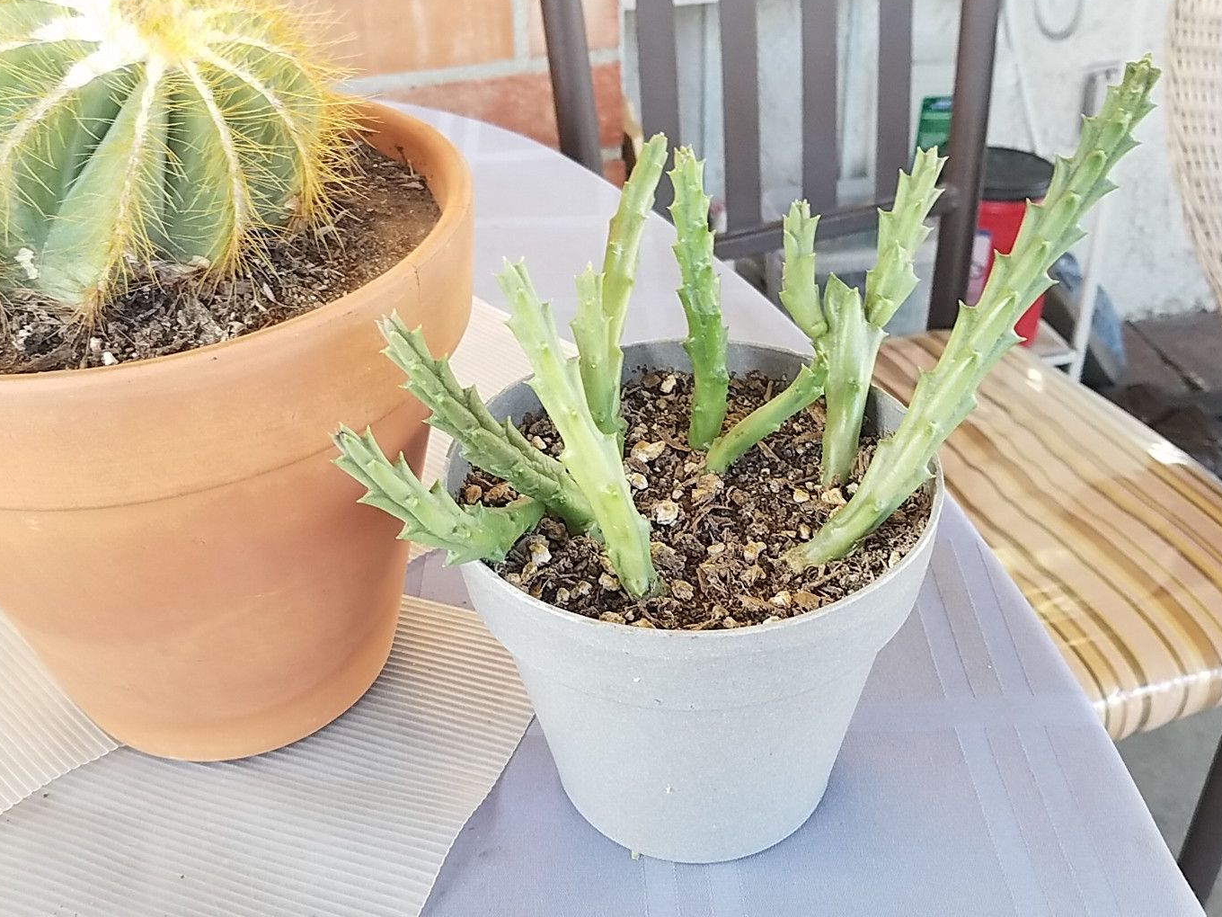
**So is the terracotta pot at 167,485 further from the camera than 100 cm, would you say?**
No

**Need depth of the chair cushion from the camera. A rough figure will do.**
102 cm

**How far are the terracotta pot at 167,485 and the chair cushion at 1131,547 from each other? A rough figure will do.**
80 cm

**How do the gray plastic pot at 695,689 and pixel 232,752 compare, which is closer to the camera?**
The gray plastic pot at 695,689

**Range to pixel 169,413? A rough figure will do.**
43 cm

